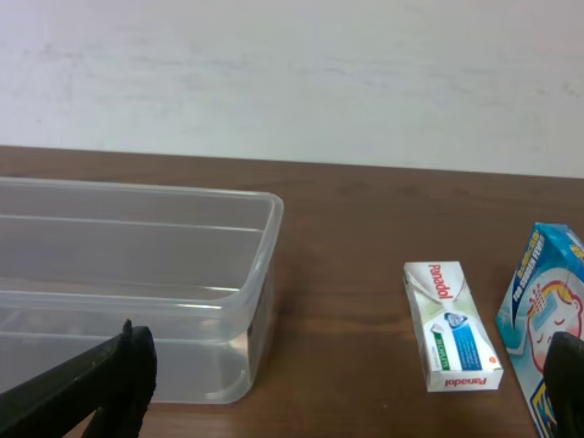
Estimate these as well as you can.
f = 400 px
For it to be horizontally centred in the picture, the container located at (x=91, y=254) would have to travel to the right.
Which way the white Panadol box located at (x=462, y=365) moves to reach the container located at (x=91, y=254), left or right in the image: left.
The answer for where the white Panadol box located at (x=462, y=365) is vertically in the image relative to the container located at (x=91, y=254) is down.
